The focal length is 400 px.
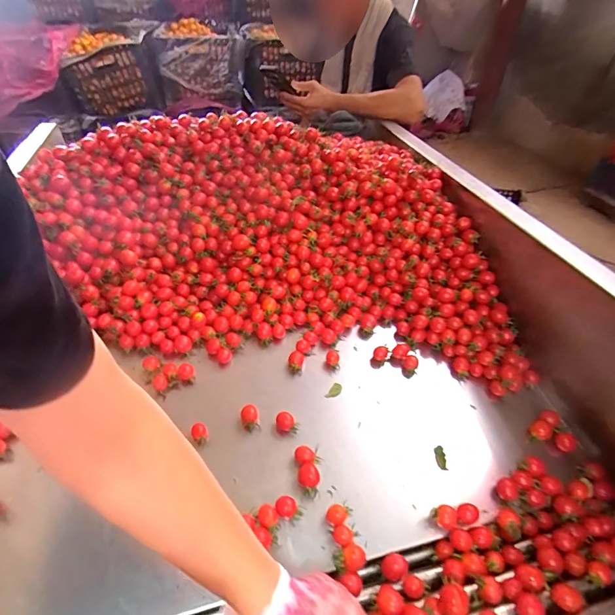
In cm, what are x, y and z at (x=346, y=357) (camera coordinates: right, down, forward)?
(6.9, 8.9, 71.2)

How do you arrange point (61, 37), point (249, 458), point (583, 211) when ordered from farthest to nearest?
point (583, 211)
point (61, 37)
point (249, 458)

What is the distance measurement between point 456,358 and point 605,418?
22.0cm

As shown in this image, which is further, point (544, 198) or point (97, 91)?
point (544, 198)

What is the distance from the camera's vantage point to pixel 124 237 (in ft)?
2.438

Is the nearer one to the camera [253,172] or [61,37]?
[253,172]

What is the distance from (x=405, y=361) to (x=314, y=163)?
1.472 ft

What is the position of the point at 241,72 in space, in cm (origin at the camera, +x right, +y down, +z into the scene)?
(-29.5, -105.1, 179.0)

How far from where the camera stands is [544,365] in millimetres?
661

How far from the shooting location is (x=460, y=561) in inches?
19.68

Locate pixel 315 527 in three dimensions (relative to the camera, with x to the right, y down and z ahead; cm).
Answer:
(1.0, 29.1, 52.9)

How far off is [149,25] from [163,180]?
1.425 meters

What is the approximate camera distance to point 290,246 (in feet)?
2.562

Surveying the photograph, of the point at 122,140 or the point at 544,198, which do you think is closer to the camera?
the point at 122,140

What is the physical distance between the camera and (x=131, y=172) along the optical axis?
2.563 ft

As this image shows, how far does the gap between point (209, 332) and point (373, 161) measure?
51.6 centimetres

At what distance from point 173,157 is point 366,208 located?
0.401 m

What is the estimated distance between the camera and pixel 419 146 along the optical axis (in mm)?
970

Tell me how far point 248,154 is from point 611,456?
812mm

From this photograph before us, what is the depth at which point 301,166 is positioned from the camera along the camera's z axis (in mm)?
832

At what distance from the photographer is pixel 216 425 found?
62.4 centimetres

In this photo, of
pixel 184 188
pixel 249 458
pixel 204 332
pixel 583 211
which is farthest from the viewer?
pixel 583 211

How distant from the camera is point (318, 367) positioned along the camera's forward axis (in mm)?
703
